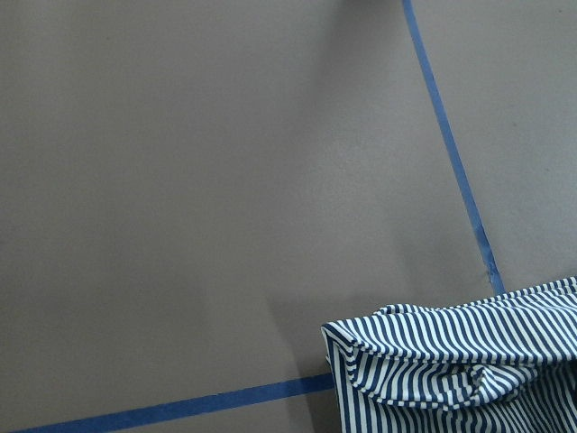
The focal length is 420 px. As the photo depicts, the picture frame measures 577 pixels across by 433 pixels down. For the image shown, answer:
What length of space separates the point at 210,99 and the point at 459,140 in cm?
21.8

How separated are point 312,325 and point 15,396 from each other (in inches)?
7.38

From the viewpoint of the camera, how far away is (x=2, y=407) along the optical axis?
245 mm

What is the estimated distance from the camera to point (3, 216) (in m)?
0.281

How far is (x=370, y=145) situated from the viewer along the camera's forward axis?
351 millimetres

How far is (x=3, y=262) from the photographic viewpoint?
0.892ft

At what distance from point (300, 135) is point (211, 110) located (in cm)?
7.4

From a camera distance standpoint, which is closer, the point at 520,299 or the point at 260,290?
the point at 260,290

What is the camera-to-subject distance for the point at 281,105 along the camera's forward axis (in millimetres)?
349

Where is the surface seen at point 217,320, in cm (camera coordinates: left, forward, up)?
(4.8, 28.3, -6.9)

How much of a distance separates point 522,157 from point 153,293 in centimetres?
33.3

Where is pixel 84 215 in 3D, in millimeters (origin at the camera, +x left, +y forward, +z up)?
(142, 291, 3)

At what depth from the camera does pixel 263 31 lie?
372 millimetres

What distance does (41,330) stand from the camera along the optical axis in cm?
26.3

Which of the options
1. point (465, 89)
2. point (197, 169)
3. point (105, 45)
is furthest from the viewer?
point (465, 89)

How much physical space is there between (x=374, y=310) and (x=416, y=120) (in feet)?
0.571

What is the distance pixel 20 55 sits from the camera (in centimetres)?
32.2

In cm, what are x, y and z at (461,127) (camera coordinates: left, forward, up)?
(-15.4, 37.5, 8.2)

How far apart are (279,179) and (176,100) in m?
0.104

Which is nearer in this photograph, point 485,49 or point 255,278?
point 255,278

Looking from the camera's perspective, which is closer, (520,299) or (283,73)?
(520,299)

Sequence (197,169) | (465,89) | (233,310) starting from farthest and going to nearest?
1. (465,89)
2. (197,169)
3. (233,310)

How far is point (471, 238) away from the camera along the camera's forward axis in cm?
33.8
